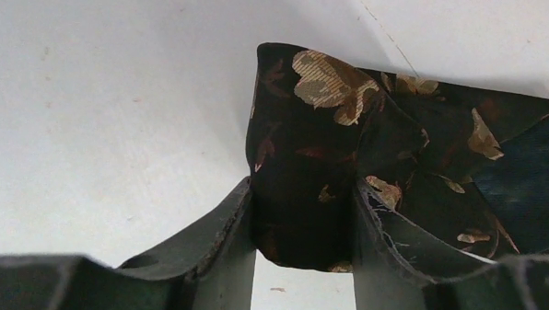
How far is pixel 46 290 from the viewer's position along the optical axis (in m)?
0.035

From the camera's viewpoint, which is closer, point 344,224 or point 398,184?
point 344,224

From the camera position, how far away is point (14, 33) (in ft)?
0.803

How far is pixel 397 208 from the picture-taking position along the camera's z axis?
0.175 m

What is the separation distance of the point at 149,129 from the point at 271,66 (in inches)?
4.55

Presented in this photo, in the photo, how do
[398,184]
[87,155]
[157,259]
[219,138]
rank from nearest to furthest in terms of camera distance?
[157,259]
[398,184]
[219,138]
[87,155]

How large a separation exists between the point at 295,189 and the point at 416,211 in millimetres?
86

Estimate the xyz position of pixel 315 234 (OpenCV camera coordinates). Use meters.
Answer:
(0.013, 0.024, 0.122)

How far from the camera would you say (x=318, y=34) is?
0.199m

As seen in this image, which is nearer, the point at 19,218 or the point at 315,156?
the point at 315,156

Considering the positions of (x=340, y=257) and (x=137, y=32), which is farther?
(x=137, y=32)

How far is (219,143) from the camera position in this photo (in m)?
0.213

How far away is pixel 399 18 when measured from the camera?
188 millimetres

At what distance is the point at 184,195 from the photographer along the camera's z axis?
0.718 feet

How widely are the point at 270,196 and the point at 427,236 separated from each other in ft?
0.165

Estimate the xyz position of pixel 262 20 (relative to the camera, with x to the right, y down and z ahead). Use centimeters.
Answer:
(-0.6, -7.0, 20.6)

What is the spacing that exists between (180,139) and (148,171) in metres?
0.025

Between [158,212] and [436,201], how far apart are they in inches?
5.68

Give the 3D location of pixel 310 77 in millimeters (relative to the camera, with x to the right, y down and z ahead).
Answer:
(12, -24, 123)

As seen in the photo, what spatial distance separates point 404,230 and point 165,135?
0.160 metres

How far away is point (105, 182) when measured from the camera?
0.231 m

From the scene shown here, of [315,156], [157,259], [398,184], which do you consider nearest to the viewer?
[157,259]

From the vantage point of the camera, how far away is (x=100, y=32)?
0.230 metres
